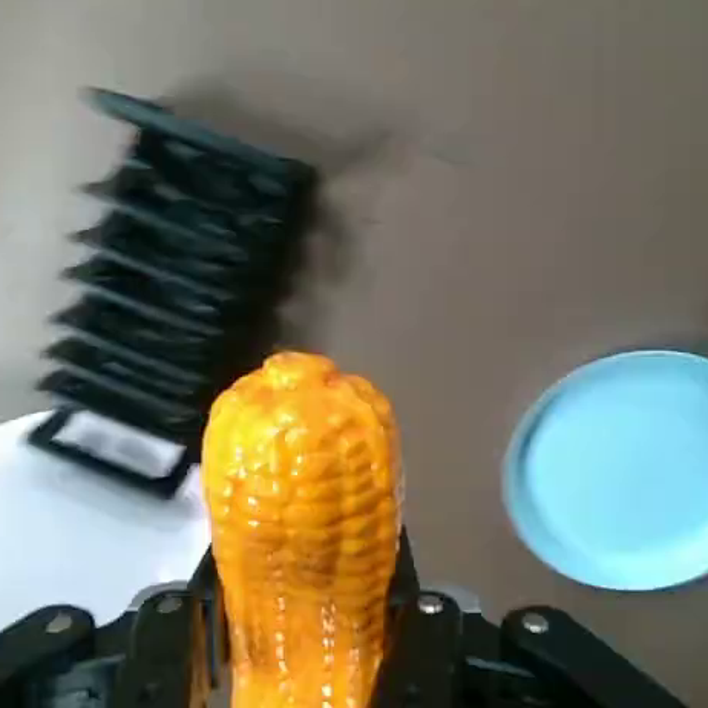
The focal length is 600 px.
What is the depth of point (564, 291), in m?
0.398
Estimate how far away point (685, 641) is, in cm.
46.2
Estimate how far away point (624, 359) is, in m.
0.402
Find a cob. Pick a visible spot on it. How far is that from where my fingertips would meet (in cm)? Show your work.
Where the fingertips would meet: at (315, 550), depth ≈ 15.6 cm
Cob: at (305, 494), depth ≈ 10.8 cm
Ahead = object depth - fingertip depth = 10.8 - 15.6 = -4.8 cm
Right of the fingertips ≈ 0.1 cm
Down from the fingertips ≈ -2.7 cm
Total distance = √(ahead² + right² + down²) = √((-4.8)² + 0.1² + (-2.7)²) = 5.5 cm
